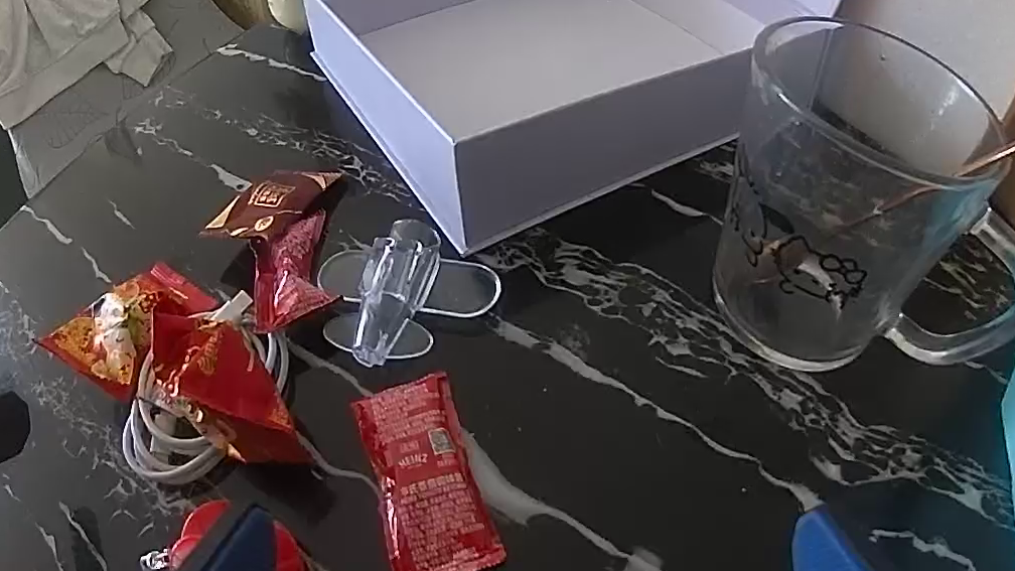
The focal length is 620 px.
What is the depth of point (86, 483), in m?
0.194
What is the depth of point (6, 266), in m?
0.265
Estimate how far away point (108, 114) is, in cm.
73.7
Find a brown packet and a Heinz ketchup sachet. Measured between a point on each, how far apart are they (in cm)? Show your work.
Brown packet: at (273, 207), depth ≈ 25.7 cm
Heinz ketchup sachet: at (429, 494), depth ≈ 19.0 cm
Offset in the image plane ≈ 13.5 cm
Depth offset = 25.7 − 19.0 = 6.7 cm
Straight-line distance = √(offset in the image plane² + depth offset²) = √(13.5² + 6.7²) = 15.1 cm
